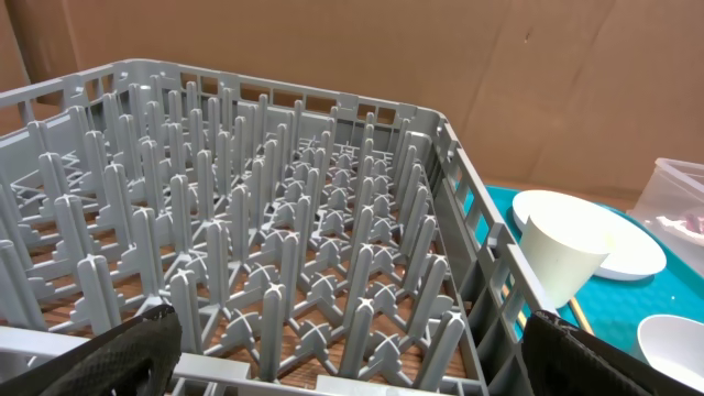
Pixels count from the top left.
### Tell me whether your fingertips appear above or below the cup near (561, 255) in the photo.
below

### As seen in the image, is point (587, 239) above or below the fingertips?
above

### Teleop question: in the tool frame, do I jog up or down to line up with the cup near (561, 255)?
down

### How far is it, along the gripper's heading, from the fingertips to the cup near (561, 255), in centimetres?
18.5 cm

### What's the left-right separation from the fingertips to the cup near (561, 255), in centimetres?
18.2 cm to the right

